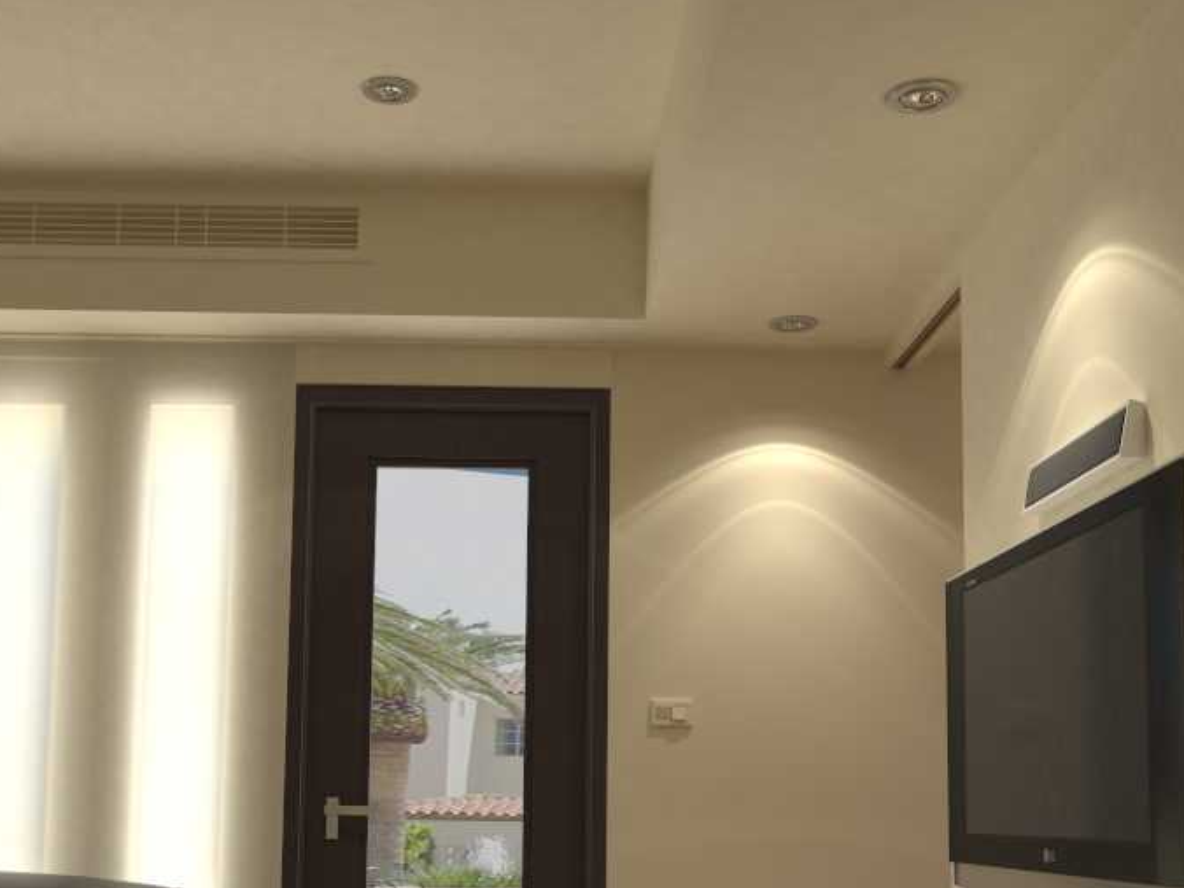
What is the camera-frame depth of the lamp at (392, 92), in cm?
410.5
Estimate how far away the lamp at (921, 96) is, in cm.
322.9
